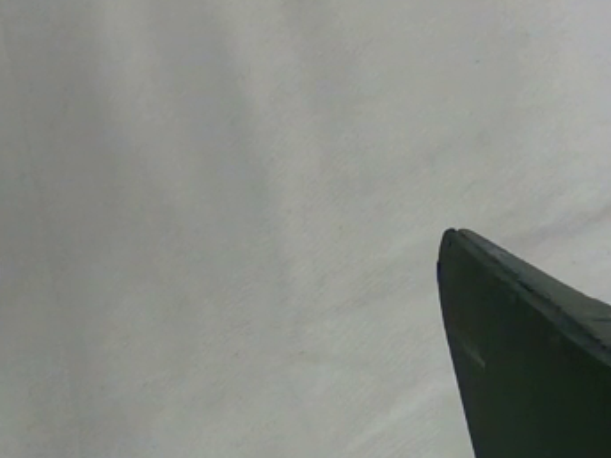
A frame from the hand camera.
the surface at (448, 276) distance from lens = 148 mm
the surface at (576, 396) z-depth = 99 mm
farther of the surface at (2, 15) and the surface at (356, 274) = The surface at (356, 274)
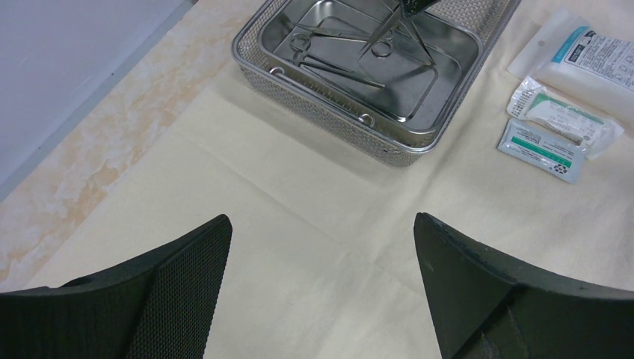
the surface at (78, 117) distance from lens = 411 mm
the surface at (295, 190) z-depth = 374 mm
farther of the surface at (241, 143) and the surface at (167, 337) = The surface at (241, 143)
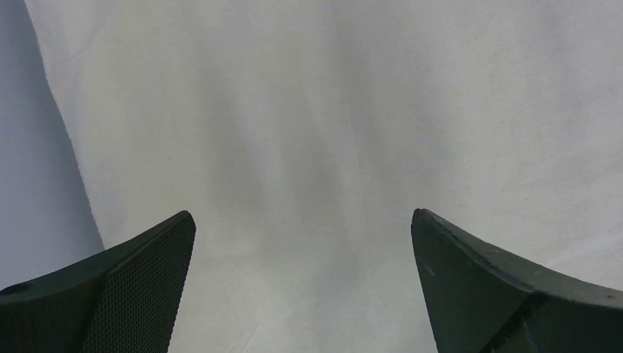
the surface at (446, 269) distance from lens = 114 mm
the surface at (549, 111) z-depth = 201 mm
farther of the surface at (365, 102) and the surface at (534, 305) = The surface at (365, 102)
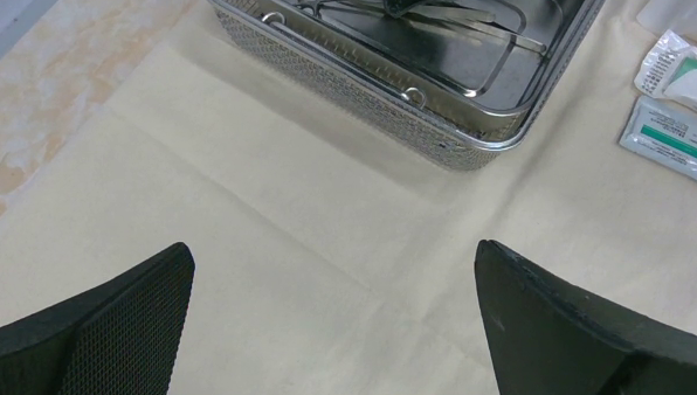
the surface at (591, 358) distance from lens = 83 mm
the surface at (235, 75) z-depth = 403 mm
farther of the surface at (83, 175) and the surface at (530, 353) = The surface at (83, 175)
